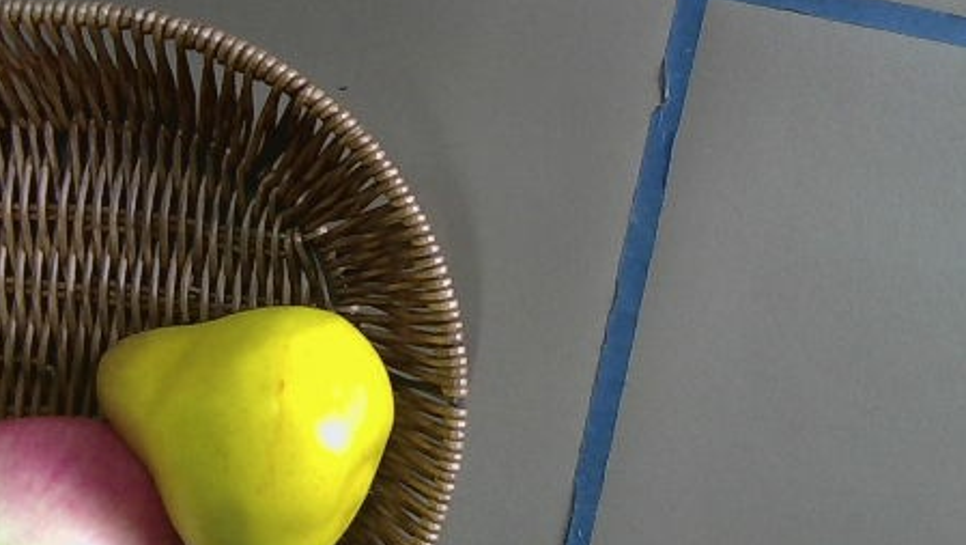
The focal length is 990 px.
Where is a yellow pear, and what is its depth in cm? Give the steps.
Position in the image: (259, 410)
Endpoints: (158, 488), (375, 352)
Apparent size = sqrt((375 - 158)**2 + (488 - 352)**2) = 256 px
Physical size ~ 6.8 cm
Depth = focal length * physical size / apparent size = 990 * 6.8 / 256 = 26.3 cm
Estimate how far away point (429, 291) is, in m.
0.299
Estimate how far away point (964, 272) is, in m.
0.339
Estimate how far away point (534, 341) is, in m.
0.340
